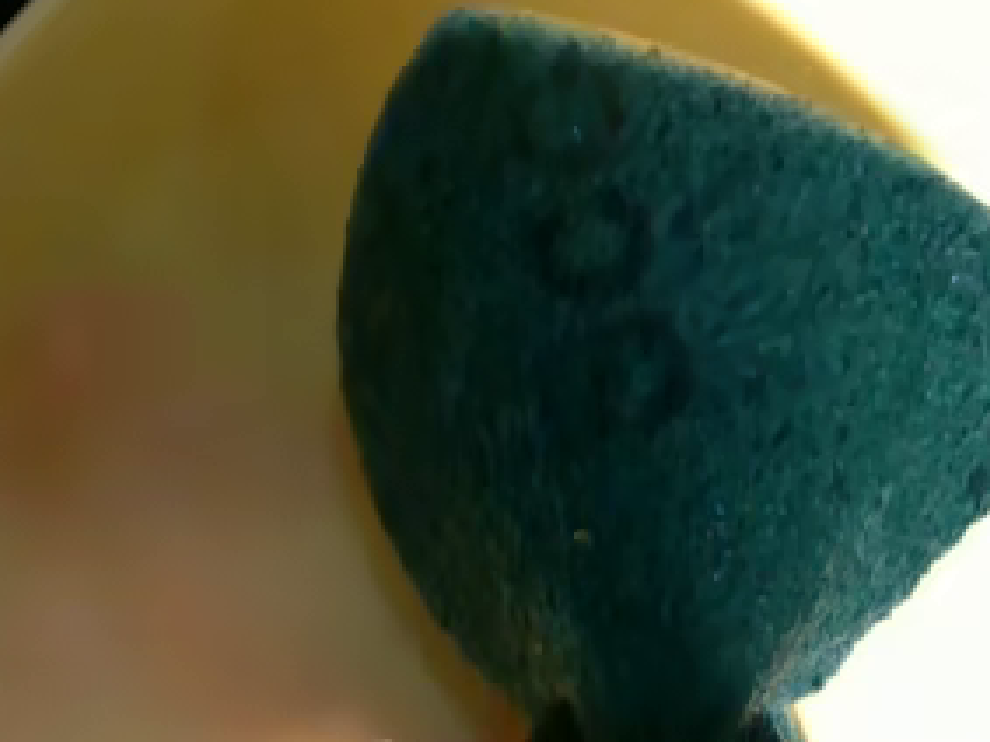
Suppose a robot must pull the green sponge, not push it, so it lines up with the image centre. Which side of the green sponge should the gripper hold, right or left?
Answer: left
If the image were cropped to keep only x >= width / 2, would the green sponge be cut out?
Answer: no
